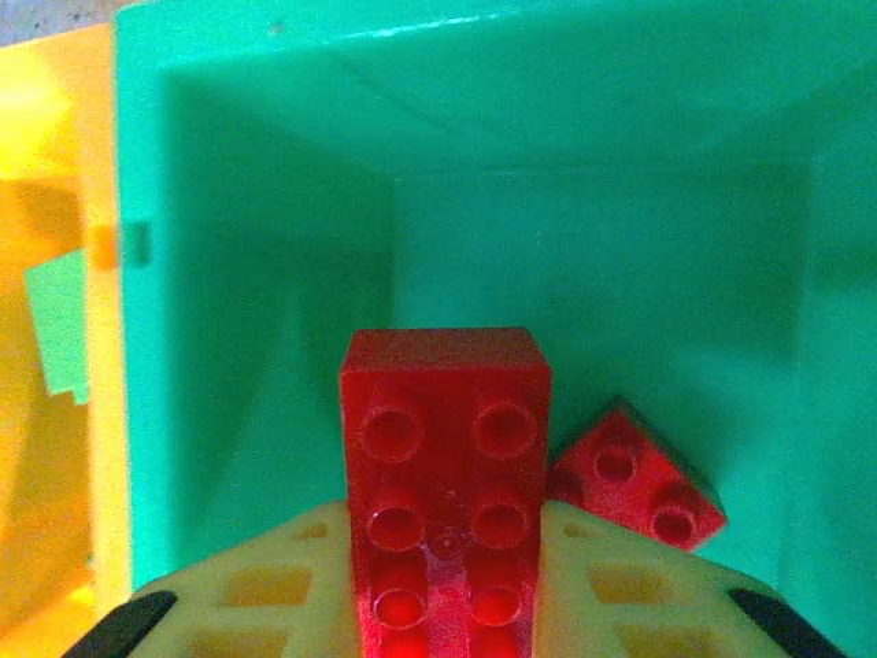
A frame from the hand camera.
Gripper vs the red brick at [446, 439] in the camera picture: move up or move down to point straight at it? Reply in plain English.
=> Needs to go up.
